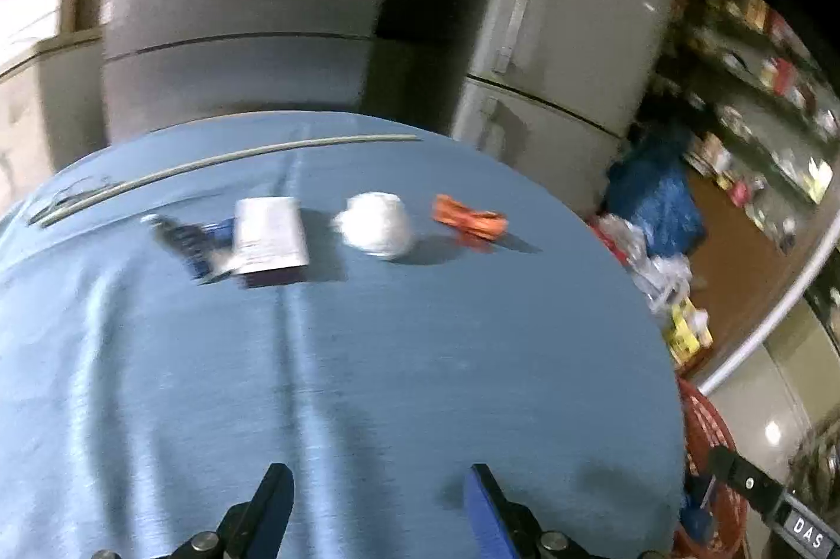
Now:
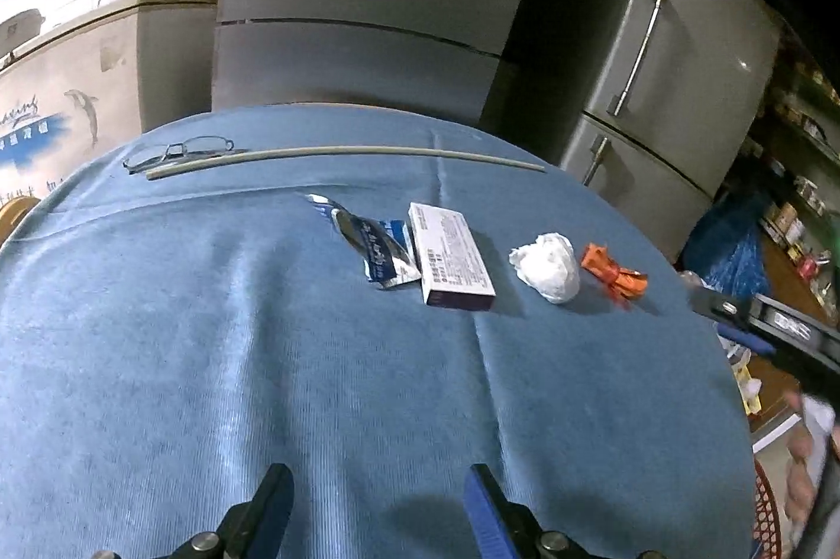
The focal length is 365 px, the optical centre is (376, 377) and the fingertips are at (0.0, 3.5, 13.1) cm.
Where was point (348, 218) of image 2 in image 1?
[168, 229]
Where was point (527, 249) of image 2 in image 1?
[345, 214]
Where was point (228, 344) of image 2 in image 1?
[80, 356]
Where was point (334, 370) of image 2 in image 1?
[155, 361]
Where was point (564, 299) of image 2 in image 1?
[395, 254]
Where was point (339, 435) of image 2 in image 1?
[154, 413]
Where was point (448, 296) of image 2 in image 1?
[259, 275]
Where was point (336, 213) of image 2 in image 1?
[160, 226]
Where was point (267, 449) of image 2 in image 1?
[101, 433]
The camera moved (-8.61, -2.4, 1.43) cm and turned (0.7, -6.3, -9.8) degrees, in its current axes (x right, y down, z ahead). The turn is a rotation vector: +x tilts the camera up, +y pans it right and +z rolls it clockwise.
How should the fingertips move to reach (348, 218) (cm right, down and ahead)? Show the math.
In image 1: (168, 229)
Lens distortion: too large to triangulate
Depth ≈ 21.0 cm
Right of the camera ≈ -1.7 cm
Down from the camera ≈ -9.8 cm
From the fingertips = (right, down, depth) − fingertips = (-1.7, -9.8, 21.0) − (0.0, 3.5, 13.1) = (-1.7, -13.3, 7.9) cm
Between the fingers? no
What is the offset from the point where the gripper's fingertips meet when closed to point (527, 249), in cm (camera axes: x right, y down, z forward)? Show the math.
In image 1: (345, 214)
Lens distortion: too large to triangulate
Depth ≈ 24.8 cm
Right of the camera ≈ 11.5 cm
Down from the camera ≈ -9.8 cm
From the fingertips = (right, down, depth) − fingertips = (11.5, -9.8, 24.8) − (0.0, 3.5, 13.1) = (11.5, -13.3, 11.7) cm
Between the fingers? no
